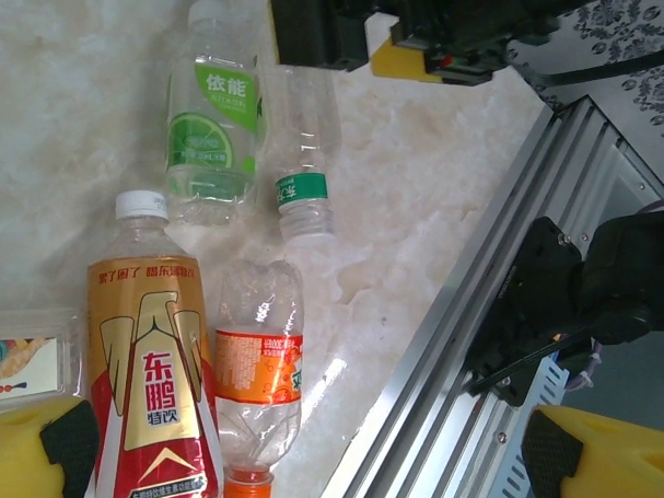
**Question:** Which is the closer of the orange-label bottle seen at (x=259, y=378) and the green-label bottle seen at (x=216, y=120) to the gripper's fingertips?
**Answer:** orange-label bottle

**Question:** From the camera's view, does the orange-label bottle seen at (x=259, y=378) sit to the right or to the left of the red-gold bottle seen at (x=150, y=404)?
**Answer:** right

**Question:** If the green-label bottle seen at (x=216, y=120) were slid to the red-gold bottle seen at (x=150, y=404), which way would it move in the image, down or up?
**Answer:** down

